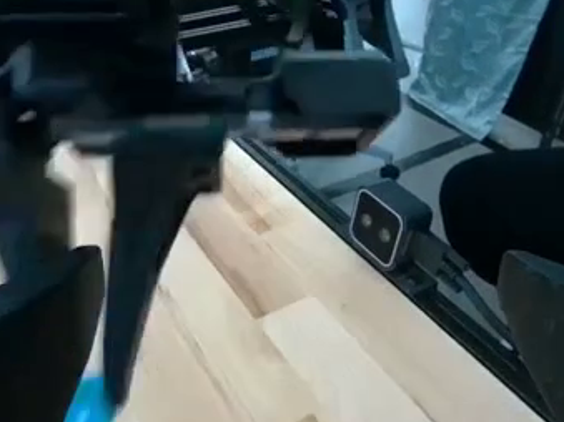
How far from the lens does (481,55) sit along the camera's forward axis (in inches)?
98.64

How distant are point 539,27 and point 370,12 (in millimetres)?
999

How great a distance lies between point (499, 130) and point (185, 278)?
8.210 feet

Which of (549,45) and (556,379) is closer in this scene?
(556,379)

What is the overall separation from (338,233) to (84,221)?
210 mm

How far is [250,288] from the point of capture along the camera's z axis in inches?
15.22

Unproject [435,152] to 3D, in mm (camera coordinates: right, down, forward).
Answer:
(705, -276, 2531)

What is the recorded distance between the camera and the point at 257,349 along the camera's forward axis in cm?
34.5

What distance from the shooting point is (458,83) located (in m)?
2.672

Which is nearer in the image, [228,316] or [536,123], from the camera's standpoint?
[228,316]

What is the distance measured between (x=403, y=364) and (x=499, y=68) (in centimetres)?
241.7

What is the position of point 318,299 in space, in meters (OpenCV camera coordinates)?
(0.025, 0.062, 0.380)

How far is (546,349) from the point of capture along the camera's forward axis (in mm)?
96

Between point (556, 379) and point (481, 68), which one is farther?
point (481, 68)

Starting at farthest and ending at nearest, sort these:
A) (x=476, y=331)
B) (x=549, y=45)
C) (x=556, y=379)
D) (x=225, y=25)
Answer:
(x=549, y=45), (x=225, y=25), (x=476, y=331), (x=556, y=379)

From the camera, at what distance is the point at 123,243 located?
0.510 ft

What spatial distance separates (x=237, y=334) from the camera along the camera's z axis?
0.354 metres

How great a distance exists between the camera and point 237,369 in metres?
0.333

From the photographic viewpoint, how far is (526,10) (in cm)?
224.4

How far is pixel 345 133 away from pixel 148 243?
65 mm

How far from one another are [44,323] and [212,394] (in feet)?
0.830

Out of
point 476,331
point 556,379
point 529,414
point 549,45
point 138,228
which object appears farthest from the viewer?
point 549,45

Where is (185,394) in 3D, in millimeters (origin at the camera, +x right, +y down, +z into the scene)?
(-57, 108, 318)
